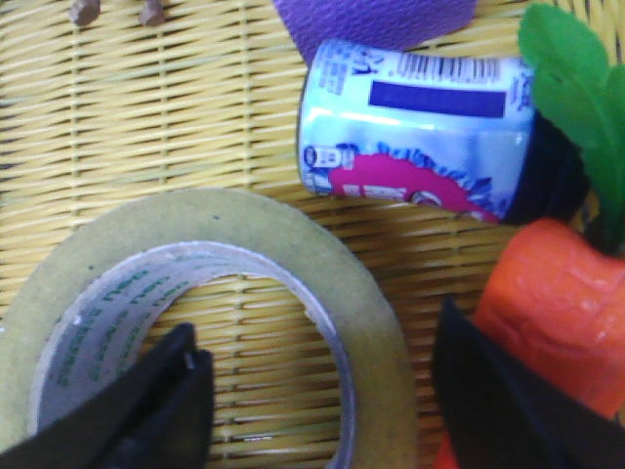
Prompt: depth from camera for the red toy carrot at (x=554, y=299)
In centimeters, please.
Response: about 10.7 centimeters

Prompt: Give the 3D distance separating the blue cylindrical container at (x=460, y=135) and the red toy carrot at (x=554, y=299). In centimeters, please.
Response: about 4.6 centimeters

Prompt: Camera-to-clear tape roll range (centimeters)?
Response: about 12.9 centimeters

